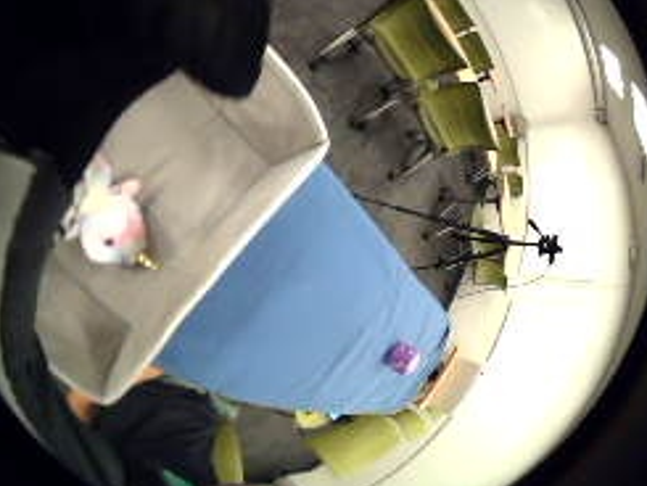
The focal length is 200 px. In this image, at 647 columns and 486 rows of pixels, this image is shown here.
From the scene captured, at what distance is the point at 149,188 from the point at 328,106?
4.204ft

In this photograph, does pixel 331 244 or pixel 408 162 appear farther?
pixel 408 162

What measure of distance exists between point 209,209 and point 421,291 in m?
0.60

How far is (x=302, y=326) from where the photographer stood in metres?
0.36

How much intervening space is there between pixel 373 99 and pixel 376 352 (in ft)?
5.48

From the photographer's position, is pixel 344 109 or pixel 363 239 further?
pixel 344 109

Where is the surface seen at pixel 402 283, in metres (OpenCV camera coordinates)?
(0.207, 0.109, 0.509)

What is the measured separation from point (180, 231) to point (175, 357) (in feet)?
0.69

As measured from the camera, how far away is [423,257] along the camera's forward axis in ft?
6.46

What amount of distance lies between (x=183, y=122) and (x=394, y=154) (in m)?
1.66

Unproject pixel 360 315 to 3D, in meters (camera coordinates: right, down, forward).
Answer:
(0.084, 0.163, 0.439)

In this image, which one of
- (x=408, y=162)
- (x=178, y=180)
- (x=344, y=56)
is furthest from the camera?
(x=408, y=162)

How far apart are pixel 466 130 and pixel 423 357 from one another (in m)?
1.08

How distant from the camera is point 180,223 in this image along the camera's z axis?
21.6 cm

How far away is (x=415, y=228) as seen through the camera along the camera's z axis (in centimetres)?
182.8

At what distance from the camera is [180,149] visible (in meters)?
0.20

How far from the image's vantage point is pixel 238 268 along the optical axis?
282 millimetres

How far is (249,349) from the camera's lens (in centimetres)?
30.9

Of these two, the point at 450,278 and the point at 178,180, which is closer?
the point at 178,180

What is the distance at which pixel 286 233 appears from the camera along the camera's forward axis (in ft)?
1.04

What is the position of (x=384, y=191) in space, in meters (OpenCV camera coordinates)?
(0.484, -0.394, 1.514)

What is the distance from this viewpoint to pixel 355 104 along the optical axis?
123.9 cm

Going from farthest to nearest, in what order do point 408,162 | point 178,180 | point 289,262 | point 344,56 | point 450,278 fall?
point 450,278
point 408,162
point 344,56
point 289,262
point 178,180
